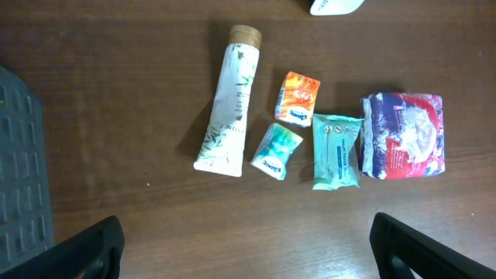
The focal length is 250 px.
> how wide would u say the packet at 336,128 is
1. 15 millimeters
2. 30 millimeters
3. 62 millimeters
3
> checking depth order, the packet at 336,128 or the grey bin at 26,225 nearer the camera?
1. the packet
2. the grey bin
2
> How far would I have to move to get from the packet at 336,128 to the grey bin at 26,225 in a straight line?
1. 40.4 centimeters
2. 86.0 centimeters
1
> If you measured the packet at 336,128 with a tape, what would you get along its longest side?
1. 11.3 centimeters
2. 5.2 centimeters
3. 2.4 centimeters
1
